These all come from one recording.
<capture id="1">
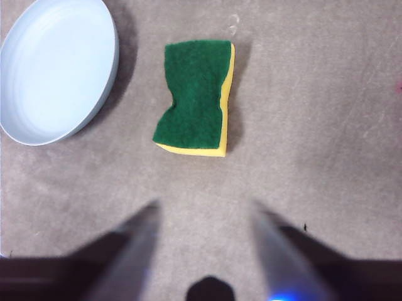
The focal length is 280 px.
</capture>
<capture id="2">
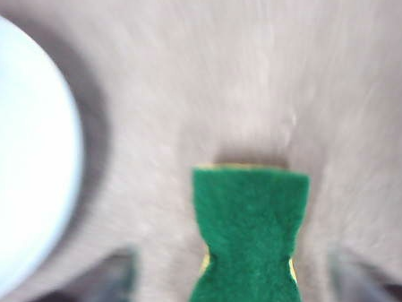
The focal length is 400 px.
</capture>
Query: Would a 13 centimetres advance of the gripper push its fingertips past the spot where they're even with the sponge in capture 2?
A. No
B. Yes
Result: B. Yes
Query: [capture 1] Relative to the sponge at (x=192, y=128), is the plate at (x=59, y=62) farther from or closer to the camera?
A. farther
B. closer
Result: A. farther
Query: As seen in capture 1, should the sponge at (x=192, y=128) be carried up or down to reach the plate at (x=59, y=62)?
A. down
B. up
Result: B. up
